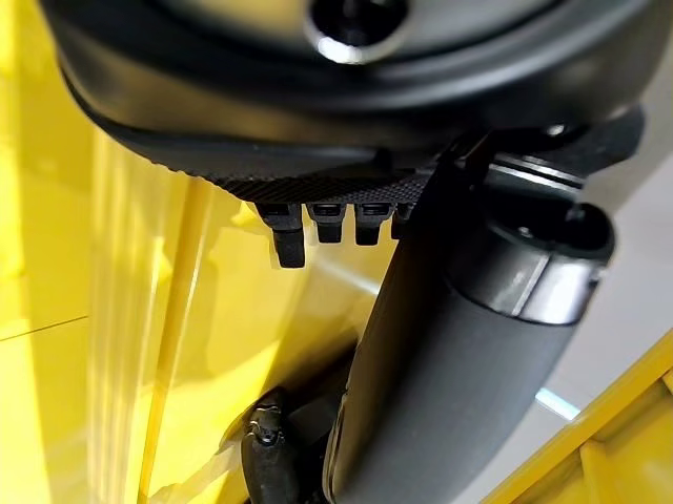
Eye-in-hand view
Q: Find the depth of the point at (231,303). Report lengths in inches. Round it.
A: 8 inches
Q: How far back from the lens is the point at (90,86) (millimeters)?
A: 53 millimeters
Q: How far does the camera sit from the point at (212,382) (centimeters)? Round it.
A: 23 centimeters
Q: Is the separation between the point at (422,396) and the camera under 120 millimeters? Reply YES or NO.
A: YES
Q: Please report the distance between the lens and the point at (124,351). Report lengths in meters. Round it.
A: 0.16 meters
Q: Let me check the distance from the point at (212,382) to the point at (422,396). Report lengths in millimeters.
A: 203 millimeters
